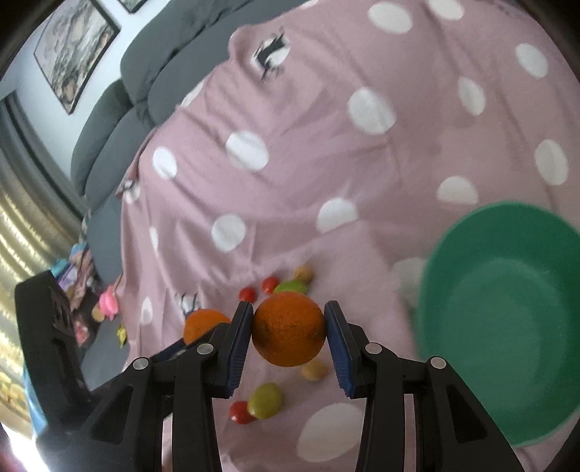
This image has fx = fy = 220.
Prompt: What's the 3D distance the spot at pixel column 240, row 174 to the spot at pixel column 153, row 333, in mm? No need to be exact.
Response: 390 millimetres.

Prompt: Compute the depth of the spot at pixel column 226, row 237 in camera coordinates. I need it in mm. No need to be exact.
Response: 403 millimetres.

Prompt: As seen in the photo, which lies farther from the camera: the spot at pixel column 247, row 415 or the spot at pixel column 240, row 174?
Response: The spot at pixel column 240, row 174.

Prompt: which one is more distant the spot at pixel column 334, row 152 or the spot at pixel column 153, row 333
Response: The spot at pixel column 153, row 333.

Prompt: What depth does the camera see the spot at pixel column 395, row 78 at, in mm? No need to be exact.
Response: 220 millimetres.

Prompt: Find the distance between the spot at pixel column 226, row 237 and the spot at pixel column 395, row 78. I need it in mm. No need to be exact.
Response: 391 millimetres.

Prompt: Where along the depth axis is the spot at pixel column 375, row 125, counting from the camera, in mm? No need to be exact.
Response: 268 millimetres.

